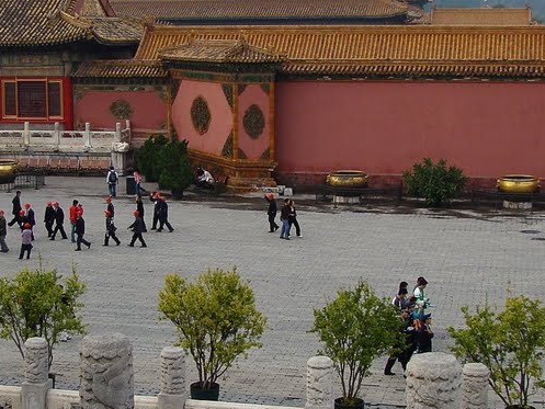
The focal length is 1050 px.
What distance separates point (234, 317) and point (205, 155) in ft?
66.6

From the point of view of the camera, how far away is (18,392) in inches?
448

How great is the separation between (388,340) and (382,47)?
20748 mm

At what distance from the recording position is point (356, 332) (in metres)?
13.1

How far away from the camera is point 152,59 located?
36548mm

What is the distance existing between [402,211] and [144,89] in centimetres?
1099

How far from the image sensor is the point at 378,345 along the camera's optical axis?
43.1 ft

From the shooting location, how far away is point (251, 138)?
32219 millimetres

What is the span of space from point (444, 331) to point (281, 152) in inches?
629

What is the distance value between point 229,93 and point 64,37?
7.01m

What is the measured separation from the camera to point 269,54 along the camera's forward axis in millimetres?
31786

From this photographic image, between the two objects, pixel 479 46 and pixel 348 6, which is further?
pixel 348 6

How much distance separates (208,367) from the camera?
13826 millimetres

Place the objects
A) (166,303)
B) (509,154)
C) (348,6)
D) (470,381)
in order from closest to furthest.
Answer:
(470,381), (166,303), (509,154), (348,6)

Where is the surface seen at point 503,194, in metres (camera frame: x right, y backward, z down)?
(6.51, -30.52, -0.29)

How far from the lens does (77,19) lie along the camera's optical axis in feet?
119

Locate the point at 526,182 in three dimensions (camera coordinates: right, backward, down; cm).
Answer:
(713, -3044, -63)

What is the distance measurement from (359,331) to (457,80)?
19.6 m

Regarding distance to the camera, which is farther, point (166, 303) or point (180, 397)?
point (166, 303)

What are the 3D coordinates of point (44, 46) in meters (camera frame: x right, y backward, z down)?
(-7.96, -36.11, -5.52)

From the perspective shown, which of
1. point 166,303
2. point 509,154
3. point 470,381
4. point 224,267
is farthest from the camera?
point 509,154

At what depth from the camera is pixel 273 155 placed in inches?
1268

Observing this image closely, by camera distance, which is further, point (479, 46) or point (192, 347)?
point (479, 46)
